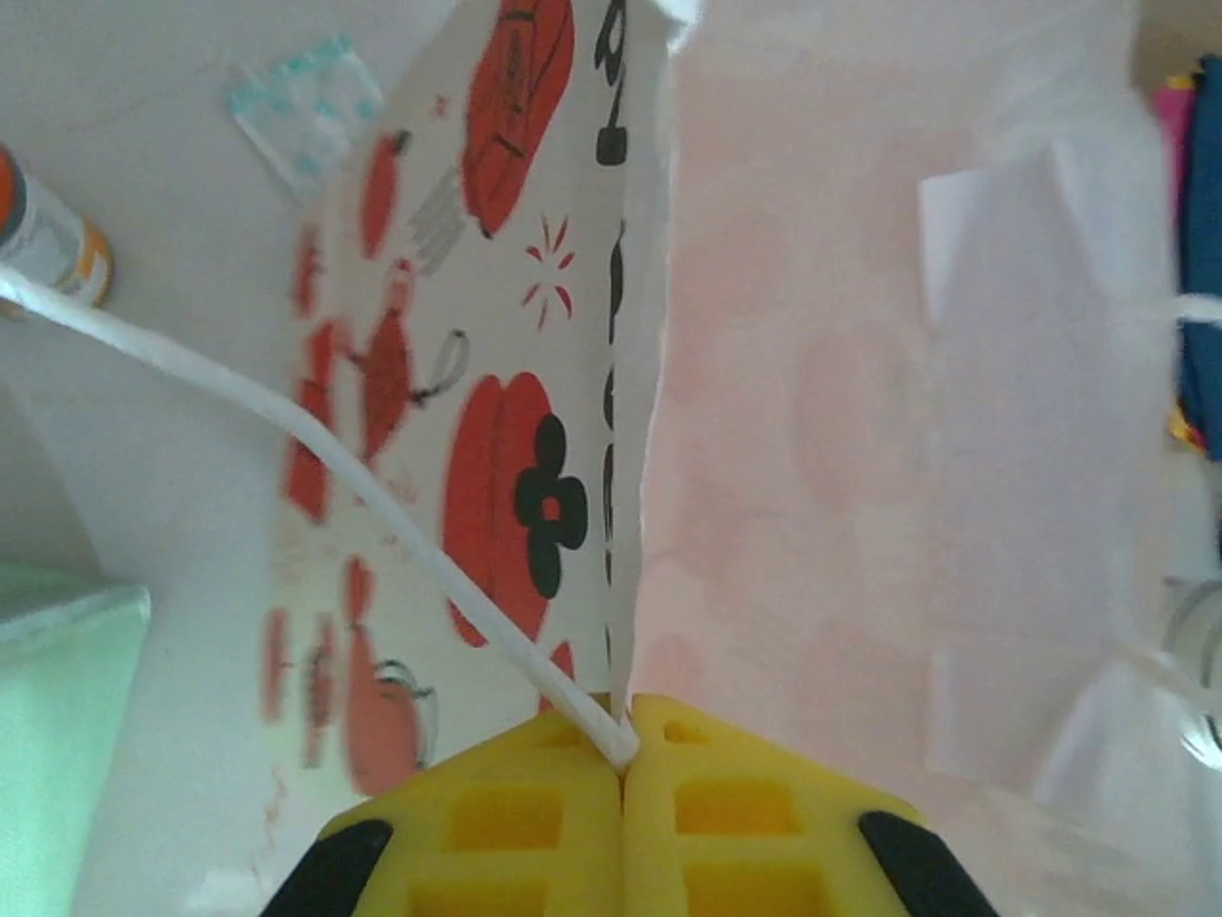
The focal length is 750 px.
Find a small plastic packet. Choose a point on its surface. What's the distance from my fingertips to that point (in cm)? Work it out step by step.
Where the fingertips would meet: pixel (624, 737), depth ≈ 9.4 cm
Small plastic packet: pixel (302, 109), depth ≈ 34.8 cm
Ahead = object depth - fingertip depth = 34.8 - 9.4 = 25.4 cm
Right of the fingertips ≈ -14.6 cm
Down from the fingertips ≈ -19.7 cm
Total distance = sqrt(ahead^2 + right^2 + down^2) = sqrt(25.4^2 + (-14.6)^2 + (-19.7)^2) = 35.3 cm
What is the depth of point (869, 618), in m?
0.395
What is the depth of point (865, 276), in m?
0.411
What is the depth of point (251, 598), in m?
0.336
